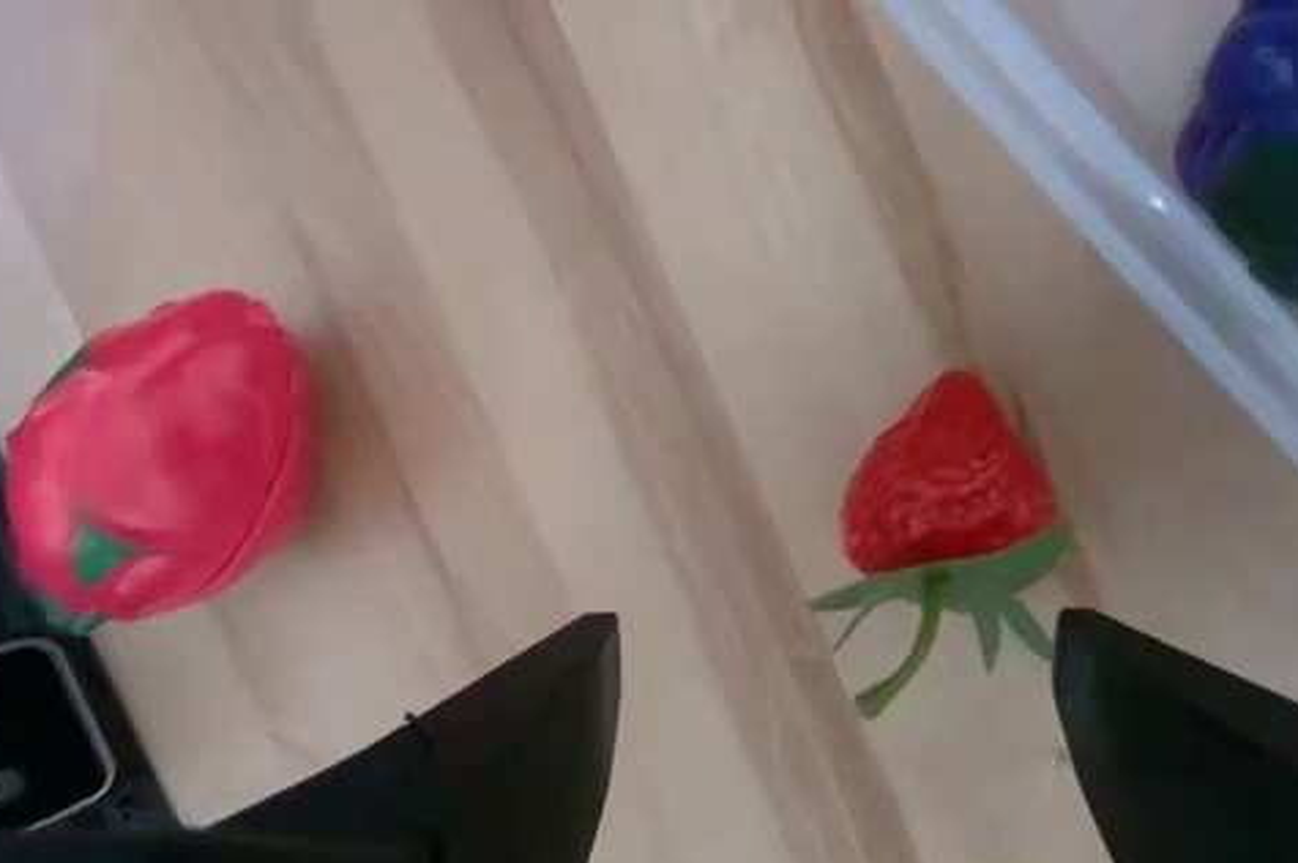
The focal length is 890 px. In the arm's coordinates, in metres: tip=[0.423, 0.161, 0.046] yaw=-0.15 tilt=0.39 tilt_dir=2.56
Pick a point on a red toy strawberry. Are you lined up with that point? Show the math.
Red toy strawberry: pixel (955, 531)
Where the gripper would land: (871, 601)
Offset right in the picture ≈ 0.011 m
Offset up in the picture ≈ 0.012 m
Picture right, in the arm's axes = (cos(yaw), sin(yaw)) = (cos(-0.15), sin(-0.15)) = (0.989, -0.149)
Picture up, in the arm's axes = (-sin(yaw), cos(yaw)) = (0.149, 0.989)
Move = offset right · picture right + offset up · picture up = 0.011 · (0.989, -0.149) + 0.012 · (0.149, 0.989) = (0.013, 0.010) m
Target = tip + move = (0.423, 0.161) + (0.013, 0.010) = (0.436, 0.171) m
Length of the move = √(0.013² + 0.010²) = 0.016 m
Lined up (within 0.02 m)? 0.016 < 0.02, so yes
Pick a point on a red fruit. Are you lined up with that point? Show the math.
Red fruit: pixel (159, 446)
Where the gripper would land: (871, 601)
Offset right in the picture ≈ -0.121 m
Offset up in the picture ≈ 0.018 m
Picture right, in the arm's axes = (cos(yaw), sin(yaw)) = (cos(-0.15), sin(-0.15)) = (0.989, -0.149)
Picture up, in the arm's axes = (-sin(yaw), cos(yaw)) = (0.149, 0.989)
Move = offset right · picture right + offset up · picture up = -0.121 · (0.989, -0.149) + 0.018 · (0.149, 0.989) = (-0.117, 0.036) m
Target = tip + move = (0.423, 0.161) + (-0.117, 0.036) = (0.306, 0.197) m
Length of the move = √((-0.117)² + 0.036²) = 0.122 m
Lined up (within 0.02 m)? 0.122 ≥ 0.02, so no
